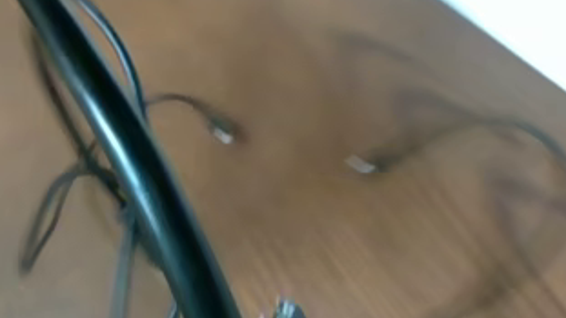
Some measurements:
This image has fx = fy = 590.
(1) For the point at (384, 44) and the point at (401, 222), which is farther from the camera?
Solution: point at (384, 44)
(2) For the point at (202, 9) and the point at (71, 204), which is farther from the camera?
Solution: point at (202, 9)
(3) For the point at (372, 244) and the point at (6, 57), which is farther from the camera?
Solution: point at (6, 57)
(4) Looking at this photo, what's the depth of the point at (321, 295)? I need it in mm. Digits only.
Solution: 471
